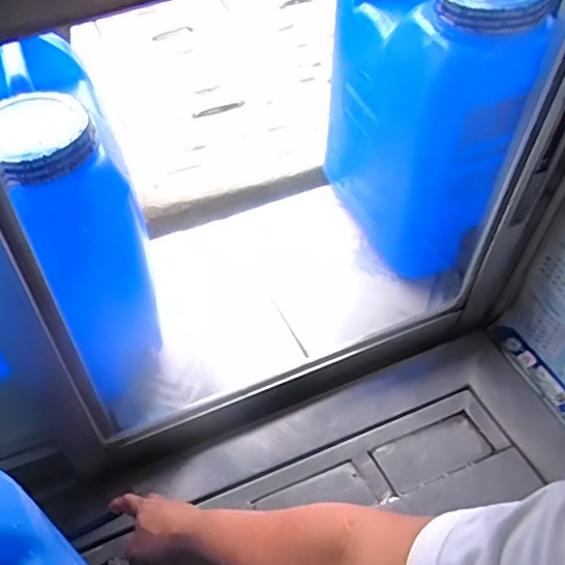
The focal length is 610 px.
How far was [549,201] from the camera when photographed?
0.86 m

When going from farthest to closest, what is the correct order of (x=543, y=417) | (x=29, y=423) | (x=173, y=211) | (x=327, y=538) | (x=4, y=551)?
(x=173, y=211) > (x=543, y=417) > (x=29, y=423) > (x=327, y=538) > (x=4, y=551)

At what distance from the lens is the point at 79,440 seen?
727 mm

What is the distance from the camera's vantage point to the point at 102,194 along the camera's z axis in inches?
27.52

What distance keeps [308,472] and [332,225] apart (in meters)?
0.50

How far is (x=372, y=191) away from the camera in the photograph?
1.08 meters

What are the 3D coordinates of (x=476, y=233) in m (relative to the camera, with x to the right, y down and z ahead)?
(0.309, -0.075, 1.035)

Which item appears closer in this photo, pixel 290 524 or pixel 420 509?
pixel 290 524

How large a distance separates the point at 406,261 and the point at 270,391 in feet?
1.33

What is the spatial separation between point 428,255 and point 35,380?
2.406 feet

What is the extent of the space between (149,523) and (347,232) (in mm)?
684

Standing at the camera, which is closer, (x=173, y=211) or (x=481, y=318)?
(x=481, y=318)

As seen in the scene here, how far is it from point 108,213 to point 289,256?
0.43 meters

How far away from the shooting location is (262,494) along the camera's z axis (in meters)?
0.80

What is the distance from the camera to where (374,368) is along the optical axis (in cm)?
94.4

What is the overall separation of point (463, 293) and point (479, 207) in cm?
15.6

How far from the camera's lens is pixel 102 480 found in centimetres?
82.0

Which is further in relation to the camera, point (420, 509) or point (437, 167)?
point (437, 167)

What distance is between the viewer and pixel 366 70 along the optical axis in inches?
36.80

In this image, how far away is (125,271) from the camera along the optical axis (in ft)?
2.59

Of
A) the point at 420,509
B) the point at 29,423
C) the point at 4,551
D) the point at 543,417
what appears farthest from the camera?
the point at 543,417

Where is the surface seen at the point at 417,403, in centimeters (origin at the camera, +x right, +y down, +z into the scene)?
(20.0, 18.2, 92.2)

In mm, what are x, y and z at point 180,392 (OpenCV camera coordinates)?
(-157, 170, 913)
